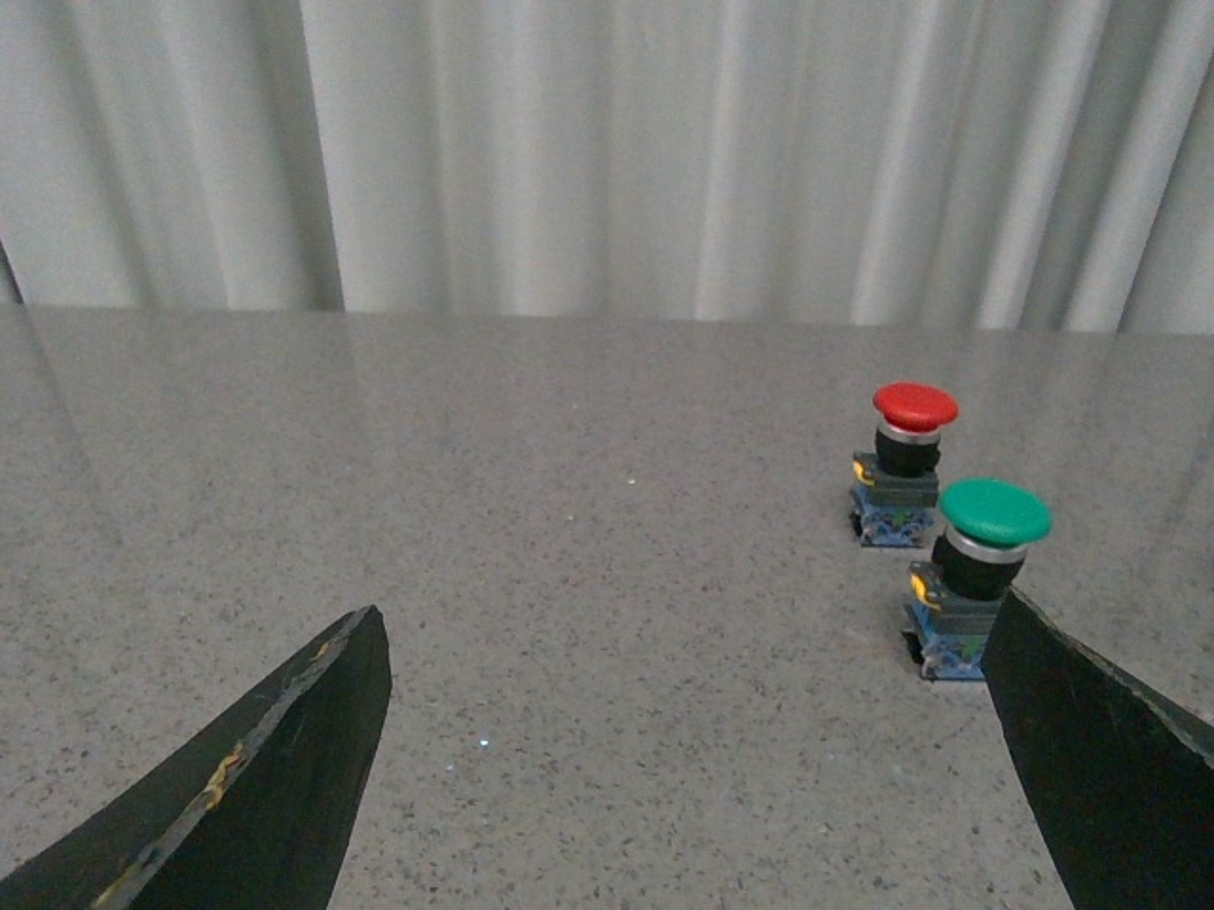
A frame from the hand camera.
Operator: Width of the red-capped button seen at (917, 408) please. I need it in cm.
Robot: 3.8
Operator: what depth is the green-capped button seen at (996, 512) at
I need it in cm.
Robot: 27.0
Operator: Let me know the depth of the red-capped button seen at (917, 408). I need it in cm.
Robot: 34.9
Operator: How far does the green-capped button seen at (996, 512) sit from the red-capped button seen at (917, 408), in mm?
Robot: 90
